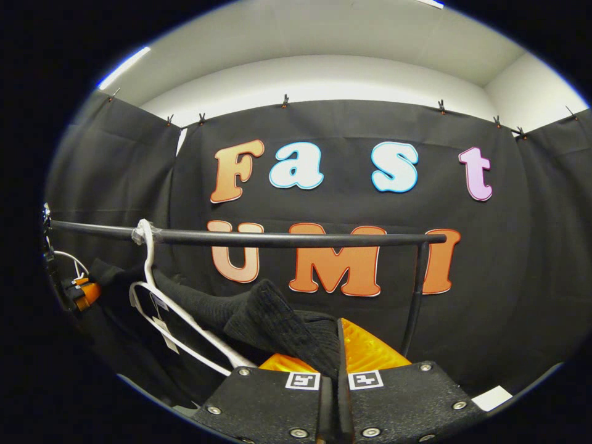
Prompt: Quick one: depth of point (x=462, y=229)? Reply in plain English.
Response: Measured from the camera, point (x=462, y=229) is 59.4 cm away.

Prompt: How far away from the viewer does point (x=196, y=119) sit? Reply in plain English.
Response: Point (x=196, y=119) lies at roughly 107.8 cm from the camera.

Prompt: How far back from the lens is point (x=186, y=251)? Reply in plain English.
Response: The distance between the lens and point (x=186, y=251) is 96.5 cm.

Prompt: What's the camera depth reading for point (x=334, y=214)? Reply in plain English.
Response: The picture puts point (x=334, y=214) at a depth of 75.0 cm.

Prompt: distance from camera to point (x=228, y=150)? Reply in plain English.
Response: Seen from the camera, point (x=228, y=150) lies at a depth of 94.1 cm.

